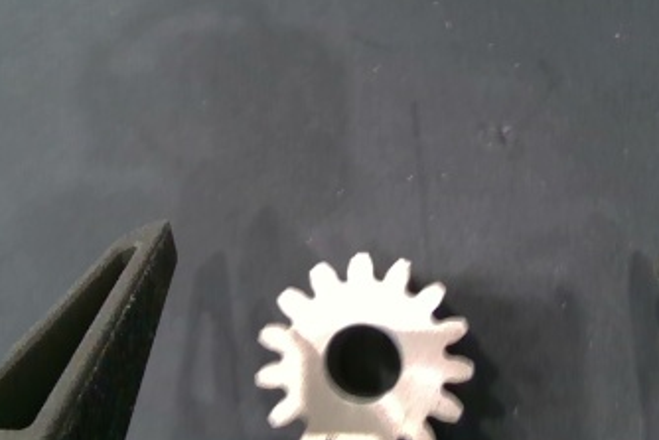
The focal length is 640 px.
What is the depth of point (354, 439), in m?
0.12
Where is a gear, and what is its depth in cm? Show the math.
Pixel: (360, 419)
Opposite edges: (283, 356), (469, 374)
Size in pixels = sqrt((469 - 283)^2 + (374 - 356)^2) = 187 px
Real size ≈ 3.7 cm
Distance = focal length * real size / size in pixels = 640 * 3.7 / 187 = 12.7 cm
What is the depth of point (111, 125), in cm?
16.1
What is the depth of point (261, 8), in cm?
16.2
